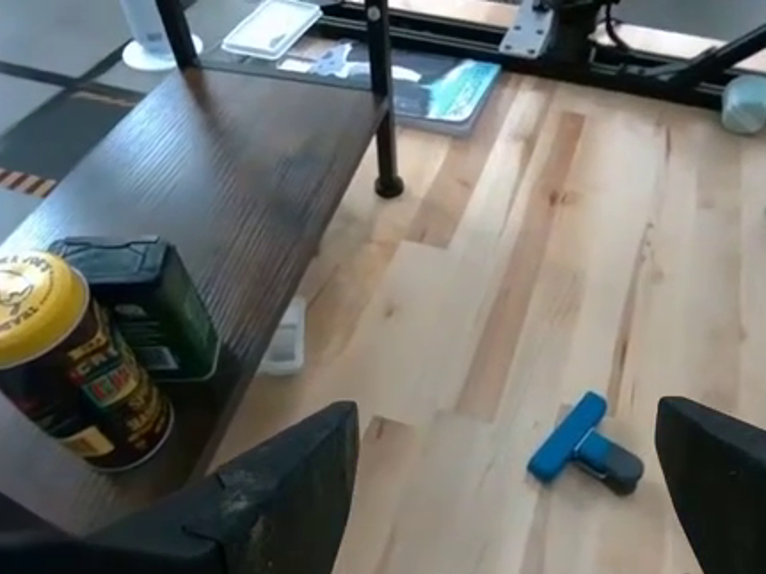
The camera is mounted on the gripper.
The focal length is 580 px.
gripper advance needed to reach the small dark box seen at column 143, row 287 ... 0.151 meters
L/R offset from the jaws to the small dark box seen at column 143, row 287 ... Left by 0.148 meters
